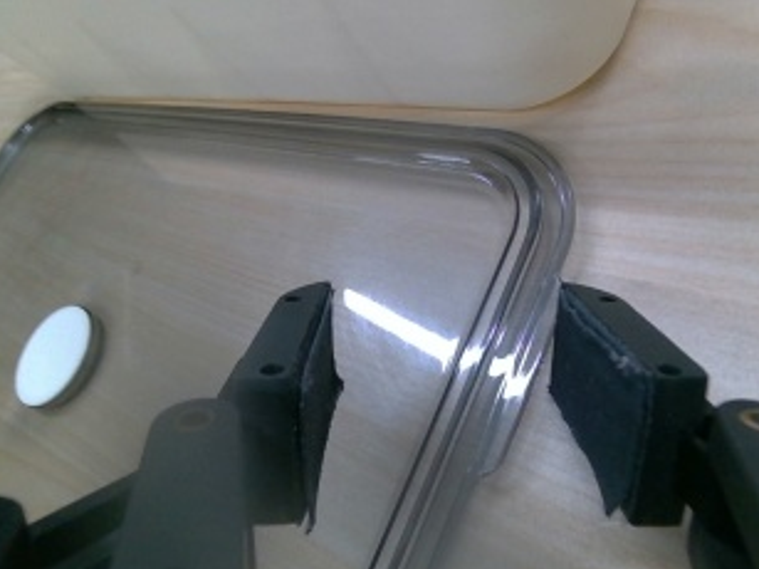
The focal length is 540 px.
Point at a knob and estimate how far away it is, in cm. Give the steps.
Pixel: (55, 357)
Endpoints: (17, 398), (95, 319)
Apparent span = sqrt((95 - 17)^2 + (398 - 319)^2) = 111 px
Real span: about 3.7 cm
Depth = focal length * real span / apparent span = 540 * 3.7 / 111 = 18.0 cm
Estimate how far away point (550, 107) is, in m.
0.140
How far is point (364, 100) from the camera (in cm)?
16.2
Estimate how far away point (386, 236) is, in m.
0.145
